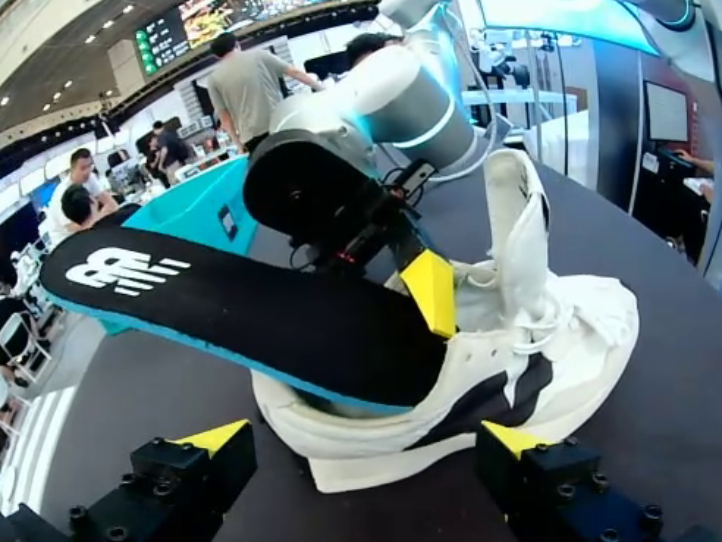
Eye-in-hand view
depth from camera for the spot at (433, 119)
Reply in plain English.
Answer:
The spot at (433, 119) sits about 0.278 metres away.
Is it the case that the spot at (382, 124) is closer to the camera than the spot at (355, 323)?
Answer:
No
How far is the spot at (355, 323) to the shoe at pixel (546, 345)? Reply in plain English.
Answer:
The distance is about 0.109 metres.
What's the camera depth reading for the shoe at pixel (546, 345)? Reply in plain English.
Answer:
Estimated at 0.149 metres.
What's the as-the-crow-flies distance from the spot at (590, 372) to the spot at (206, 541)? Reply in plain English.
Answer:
Just about 0.213 metres.
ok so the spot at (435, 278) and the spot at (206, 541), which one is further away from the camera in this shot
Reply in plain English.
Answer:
Looks like the spot at (435, 278).
